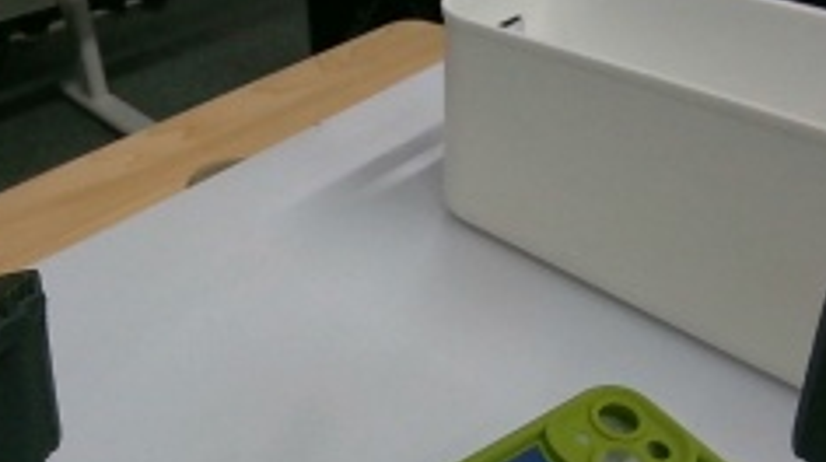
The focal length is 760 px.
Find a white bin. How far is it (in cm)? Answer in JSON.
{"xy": [733, 145], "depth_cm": 22.6}
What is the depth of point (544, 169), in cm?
28.2
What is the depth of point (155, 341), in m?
0.279
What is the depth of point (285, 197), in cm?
35.3
